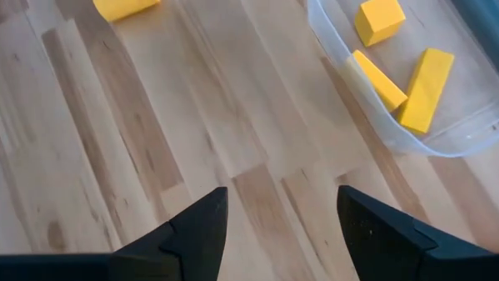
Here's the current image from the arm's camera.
[INFO] horizontal and vertical fingertip correction for the yellow block at <431, 71>: 145 millimetres right, 38 millimetres up.
[INFO] the yellow block at <431, 71> depth along approach from the jaw tips: 159 millimetres.
